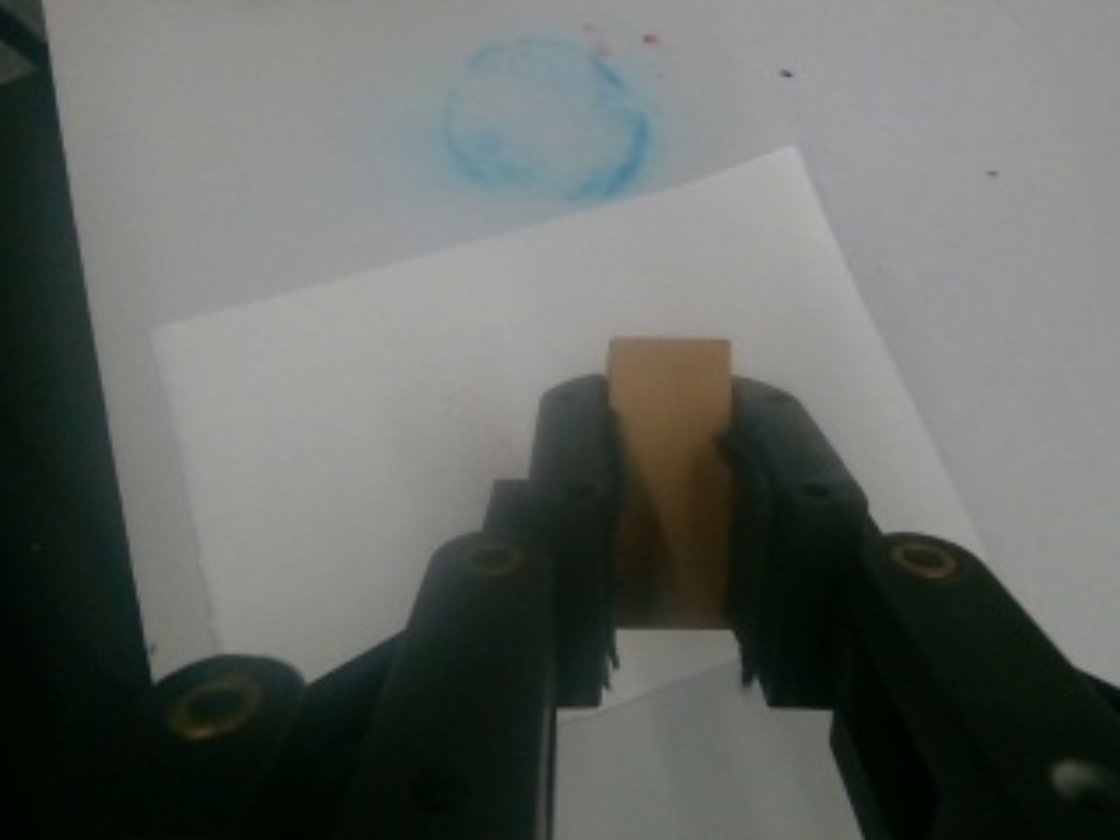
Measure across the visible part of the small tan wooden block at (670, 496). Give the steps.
True size ≈ 3.7 cm
Endpoints: (670, 341), (670, 624)
Apparent size = 624 - 341 = 283 px
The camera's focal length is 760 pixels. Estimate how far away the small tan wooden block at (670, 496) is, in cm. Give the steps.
Distance = focal length · true size / apparent size = 760 · 3.7 / 283 = 9.9 cm
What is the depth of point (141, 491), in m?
0.148
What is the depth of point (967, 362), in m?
0.174
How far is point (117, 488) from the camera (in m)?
0.147
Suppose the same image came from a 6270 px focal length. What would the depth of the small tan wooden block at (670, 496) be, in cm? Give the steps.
Distance = focal length · true size / apparent size = 6270 · 3.7 / 283 = 82.0 cm
